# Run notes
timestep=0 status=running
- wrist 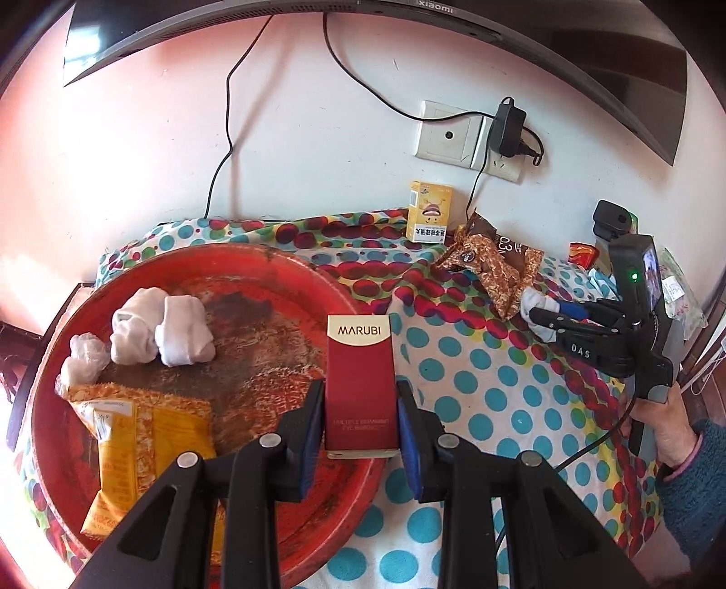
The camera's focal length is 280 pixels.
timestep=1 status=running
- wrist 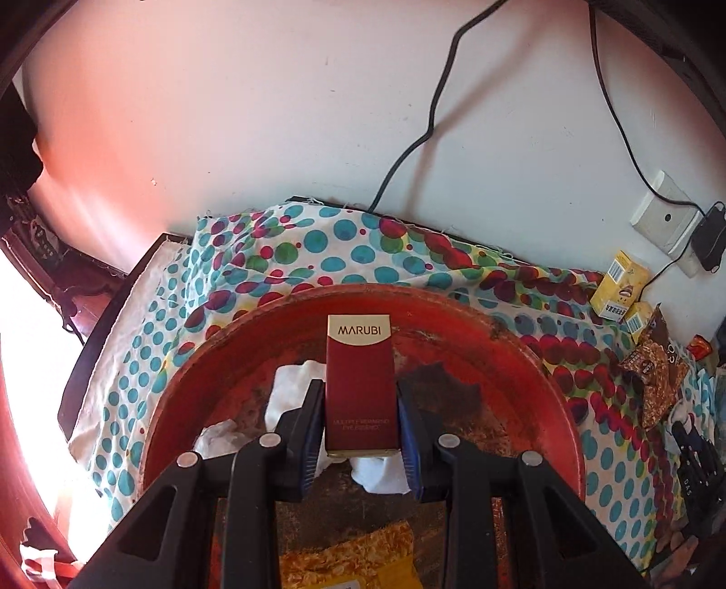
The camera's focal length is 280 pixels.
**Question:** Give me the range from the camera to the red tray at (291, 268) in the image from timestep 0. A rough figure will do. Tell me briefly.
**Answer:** Looks like 26cm.

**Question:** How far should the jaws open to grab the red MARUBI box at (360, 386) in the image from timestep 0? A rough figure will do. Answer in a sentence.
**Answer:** It's about 3cm across.

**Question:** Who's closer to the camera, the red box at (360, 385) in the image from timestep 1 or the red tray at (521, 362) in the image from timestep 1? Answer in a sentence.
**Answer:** The nearer one is the red box.

